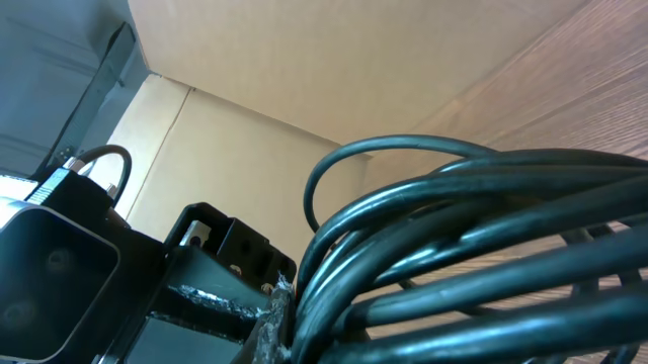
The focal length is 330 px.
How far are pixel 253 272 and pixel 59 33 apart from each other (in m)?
4.279

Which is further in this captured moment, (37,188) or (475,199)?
(37,188)

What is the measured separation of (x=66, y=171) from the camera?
0.110 metres

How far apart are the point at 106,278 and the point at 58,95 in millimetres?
3961

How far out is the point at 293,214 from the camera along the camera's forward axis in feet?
3.500

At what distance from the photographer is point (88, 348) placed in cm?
12.0

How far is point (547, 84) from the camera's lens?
1.649ft

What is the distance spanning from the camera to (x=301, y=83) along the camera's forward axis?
0.850 metres

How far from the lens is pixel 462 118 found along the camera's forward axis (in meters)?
0.696

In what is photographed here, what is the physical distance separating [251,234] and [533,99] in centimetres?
53.1

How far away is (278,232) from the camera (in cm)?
103.9

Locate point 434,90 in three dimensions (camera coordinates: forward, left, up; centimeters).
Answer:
(74.9, -25.8, 20.5)

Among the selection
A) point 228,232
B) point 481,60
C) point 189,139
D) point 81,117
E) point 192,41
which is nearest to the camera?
point 228,232

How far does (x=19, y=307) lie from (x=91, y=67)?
4.118m

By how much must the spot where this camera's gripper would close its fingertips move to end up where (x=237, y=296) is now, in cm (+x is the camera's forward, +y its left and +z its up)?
(2.5, 3.0, -0.8)

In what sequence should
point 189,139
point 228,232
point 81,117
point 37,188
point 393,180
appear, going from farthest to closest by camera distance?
point 81,117, point 189,139, point 393,180, point 228,232, point 37,188

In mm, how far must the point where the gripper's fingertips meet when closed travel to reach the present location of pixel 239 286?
41

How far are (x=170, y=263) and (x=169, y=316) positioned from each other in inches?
0.89

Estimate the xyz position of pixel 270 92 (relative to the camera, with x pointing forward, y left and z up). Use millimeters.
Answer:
(927, 143, 247)

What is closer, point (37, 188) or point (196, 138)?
point (37, 188)

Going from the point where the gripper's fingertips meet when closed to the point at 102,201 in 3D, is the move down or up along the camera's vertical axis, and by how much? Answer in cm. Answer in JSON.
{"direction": "up", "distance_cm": 2.7}

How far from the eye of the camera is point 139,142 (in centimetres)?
101.0

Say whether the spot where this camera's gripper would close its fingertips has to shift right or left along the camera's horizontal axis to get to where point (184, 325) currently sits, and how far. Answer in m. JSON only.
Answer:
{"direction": "left", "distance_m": 0.051}

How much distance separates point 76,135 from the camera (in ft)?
10.285

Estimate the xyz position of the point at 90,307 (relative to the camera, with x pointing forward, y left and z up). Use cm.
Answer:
(11.8, 8.3, -4.6)

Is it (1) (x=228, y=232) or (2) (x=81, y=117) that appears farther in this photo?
(2) (x=81, y=117)

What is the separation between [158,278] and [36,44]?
4218mm
